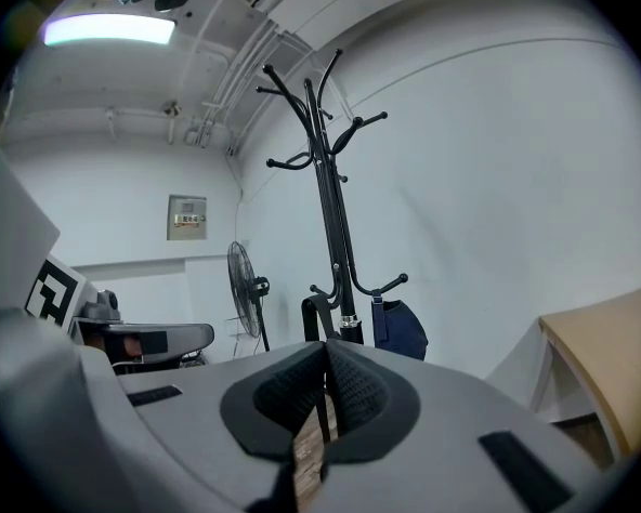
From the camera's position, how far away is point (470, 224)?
0.582 meters

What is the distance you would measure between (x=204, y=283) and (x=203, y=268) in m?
0.180

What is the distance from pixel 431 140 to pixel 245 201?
2233 mm

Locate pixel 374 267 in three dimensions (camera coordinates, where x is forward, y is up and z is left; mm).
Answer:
(925, -66, -312)

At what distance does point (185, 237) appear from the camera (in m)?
1.739

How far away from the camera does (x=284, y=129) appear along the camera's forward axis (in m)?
1.534

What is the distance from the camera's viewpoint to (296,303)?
1.455 meters

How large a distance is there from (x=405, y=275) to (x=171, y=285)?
233.5 centimetres

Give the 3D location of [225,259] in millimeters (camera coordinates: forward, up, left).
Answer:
(2058, -35, 1285)

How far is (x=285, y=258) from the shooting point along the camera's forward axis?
1.537m

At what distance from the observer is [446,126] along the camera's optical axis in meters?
0.590

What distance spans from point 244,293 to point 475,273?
161.7 cm

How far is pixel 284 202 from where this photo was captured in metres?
1.536

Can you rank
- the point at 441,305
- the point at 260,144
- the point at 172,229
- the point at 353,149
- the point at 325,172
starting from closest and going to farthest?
the point at 325,172 → the point at 441,305 → the point at 353,149 → the point at 172,229 → the point at 260,144

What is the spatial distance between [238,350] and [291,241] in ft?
5.629

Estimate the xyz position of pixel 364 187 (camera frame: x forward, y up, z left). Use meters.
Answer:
(0.946, 0.423, -0.268)

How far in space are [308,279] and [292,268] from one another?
8.34 inches

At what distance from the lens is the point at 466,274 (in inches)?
23.69

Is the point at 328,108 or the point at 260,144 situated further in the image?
the point at 260,144

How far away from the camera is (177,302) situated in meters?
1.566

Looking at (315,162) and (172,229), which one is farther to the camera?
(172,229)

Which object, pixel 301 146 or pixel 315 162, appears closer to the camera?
pixel 315 162

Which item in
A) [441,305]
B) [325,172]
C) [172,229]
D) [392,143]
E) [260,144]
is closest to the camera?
[325,172]
